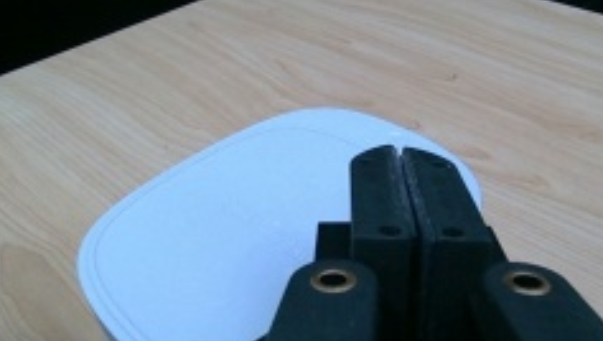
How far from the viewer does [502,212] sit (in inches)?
11.25

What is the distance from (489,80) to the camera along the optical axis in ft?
1.274

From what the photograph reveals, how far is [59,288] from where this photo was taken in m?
0.278

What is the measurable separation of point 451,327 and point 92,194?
0.289m

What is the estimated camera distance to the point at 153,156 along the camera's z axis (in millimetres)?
354

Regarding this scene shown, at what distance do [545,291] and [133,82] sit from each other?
402mm

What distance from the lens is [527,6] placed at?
1.580 feet

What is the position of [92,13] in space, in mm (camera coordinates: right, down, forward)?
(-340, -258, 946)

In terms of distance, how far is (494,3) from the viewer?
0.490m

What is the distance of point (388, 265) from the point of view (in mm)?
79

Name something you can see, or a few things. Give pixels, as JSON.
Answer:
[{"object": "white lid", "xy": [235, 235]}]

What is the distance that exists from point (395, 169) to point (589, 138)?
26.9 cm

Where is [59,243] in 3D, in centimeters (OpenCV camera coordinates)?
(-12.6, 3.8, 30.2)

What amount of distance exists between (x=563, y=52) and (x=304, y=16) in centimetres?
22.2

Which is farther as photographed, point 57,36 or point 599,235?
point 57,36

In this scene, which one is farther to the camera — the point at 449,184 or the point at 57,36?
the point at 57,36

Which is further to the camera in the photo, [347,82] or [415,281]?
[347,82]

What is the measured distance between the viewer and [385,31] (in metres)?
0.461
